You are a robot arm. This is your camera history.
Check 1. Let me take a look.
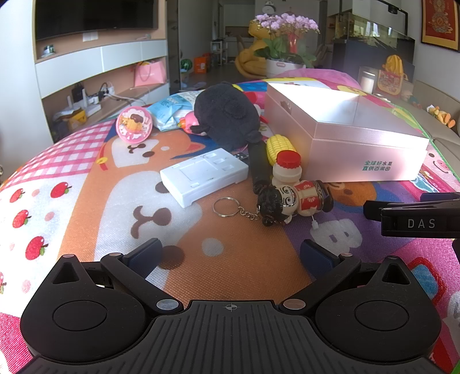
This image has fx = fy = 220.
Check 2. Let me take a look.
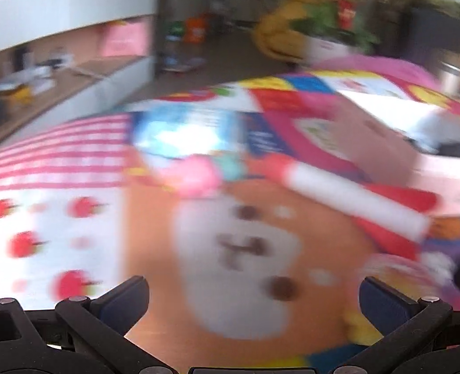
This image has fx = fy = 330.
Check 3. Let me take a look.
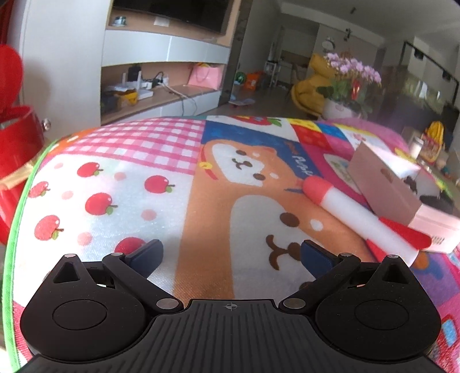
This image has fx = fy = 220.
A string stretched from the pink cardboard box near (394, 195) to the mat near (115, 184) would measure 13 in.
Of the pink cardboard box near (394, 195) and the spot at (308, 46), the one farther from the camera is the spot at (308, 46).
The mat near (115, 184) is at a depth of 8 in.
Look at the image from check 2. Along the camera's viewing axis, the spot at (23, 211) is 10 in out.
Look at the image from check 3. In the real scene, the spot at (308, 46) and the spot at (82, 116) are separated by 217 in, point to point.
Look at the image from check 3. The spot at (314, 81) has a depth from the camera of 68 in.
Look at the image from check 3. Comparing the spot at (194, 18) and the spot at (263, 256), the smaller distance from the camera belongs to the spot at (263, 256).
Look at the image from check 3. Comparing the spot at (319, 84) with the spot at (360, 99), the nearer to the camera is the spot at (360, 99).
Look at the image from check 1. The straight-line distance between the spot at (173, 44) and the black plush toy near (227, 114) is 99 in.
